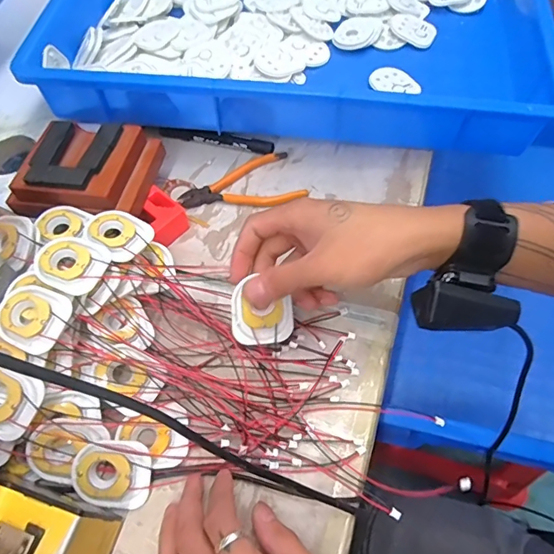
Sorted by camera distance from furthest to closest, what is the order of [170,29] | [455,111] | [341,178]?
[170,29], [341,178], [455,111]

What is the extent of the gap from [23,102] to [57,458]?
0.429 meters

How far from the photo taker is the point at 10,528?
262mm

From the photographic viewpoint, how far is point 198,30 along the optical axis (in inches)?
21.38

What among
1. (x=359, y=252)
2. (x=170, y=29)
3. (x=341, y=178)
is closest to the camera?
(x=359, y=252)

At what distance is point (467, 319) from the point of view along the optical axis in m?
0.327

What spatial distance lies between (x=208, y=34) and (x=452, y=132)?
303mm

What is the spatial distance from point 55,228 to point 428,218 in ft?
1.068

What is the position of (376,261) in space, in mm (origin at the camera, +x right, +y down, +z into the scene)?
(68, -11, 316)

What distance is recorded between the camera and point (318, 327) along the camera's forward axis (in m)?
0.396

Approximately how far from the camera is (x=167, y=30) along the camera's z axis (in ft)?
1.804

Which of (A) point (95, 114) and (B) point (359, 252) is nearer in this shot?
(B) point (359, 252)

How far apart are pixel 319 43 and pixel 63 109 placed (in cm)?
31.3

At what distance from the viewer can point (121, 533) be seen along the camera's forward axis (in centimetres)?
32.9

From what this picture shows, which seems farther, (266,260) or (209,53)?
(209,53)

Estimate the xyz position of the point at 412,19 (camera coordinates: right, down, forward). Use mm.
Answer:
(171, -325, 582)

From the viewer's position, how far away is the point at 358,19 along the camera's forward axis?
1.898 feet

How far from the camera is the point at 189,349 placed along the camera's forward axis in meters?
0.398

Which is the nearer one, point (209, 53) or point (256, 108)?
point (256, 108)

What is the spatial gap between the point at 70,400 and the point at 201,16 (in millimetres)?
468

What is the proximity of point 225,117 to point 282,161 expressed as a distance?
0.077m

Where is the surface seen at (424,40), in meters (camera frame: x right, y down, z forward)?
(0.182, -0.292, 0.569)

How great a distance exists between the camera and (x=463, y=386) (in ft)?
1.992
